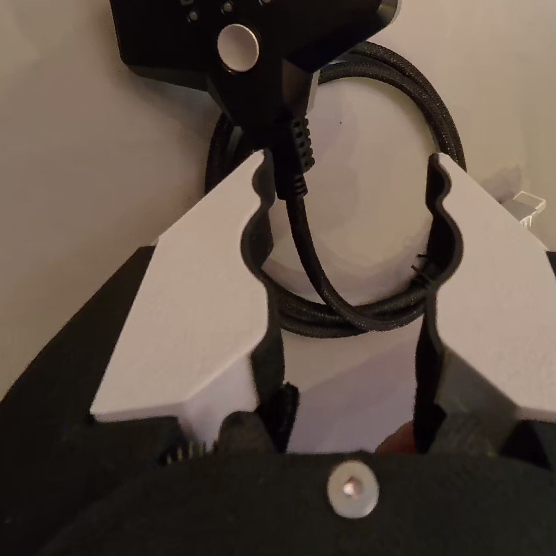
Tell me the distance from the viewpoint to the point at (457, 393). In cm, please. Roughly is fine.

7

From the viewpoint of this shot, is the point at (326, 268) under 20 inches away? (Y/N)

Y

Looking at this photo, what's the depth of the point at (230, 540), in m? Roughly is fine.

0.05

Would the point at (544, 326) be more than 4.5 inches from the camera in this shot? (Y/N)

N

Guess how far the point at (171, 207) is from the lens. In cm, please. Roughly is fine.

18

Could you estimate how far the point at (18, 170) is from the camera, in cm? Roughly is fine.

16

